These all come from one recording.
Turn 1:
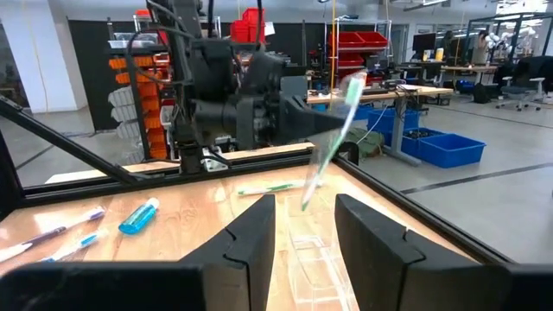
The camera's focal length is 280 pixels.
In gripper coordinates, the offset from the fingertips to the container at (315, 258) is 45 millimetres right, 227 millimetres down and 231 millimetres forward.
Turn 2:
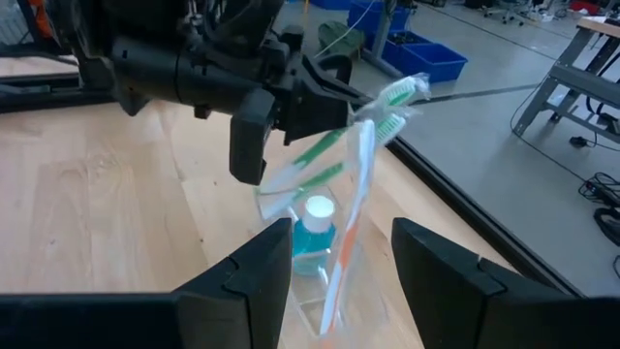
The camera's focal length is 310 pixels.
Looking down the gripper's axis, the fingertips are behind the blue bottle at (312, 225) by 123 millimetres.
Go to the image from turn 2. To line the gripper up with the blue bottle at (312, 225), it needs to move 10 millimetres left.
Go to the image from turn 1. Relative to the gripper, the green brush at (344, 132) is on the right.
